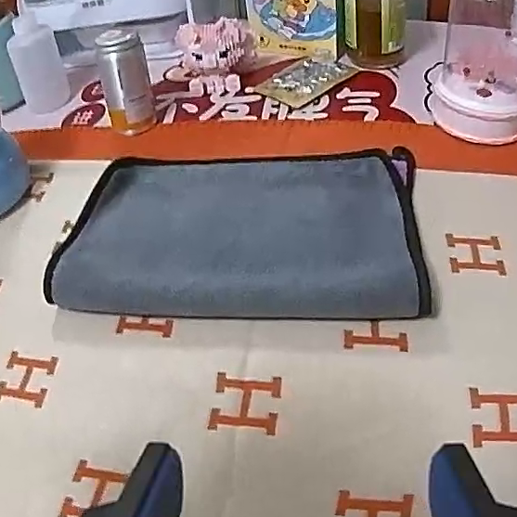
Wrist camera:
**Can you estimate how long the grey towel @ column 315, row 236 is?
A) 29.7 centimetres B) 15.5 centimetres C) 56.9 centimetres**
A

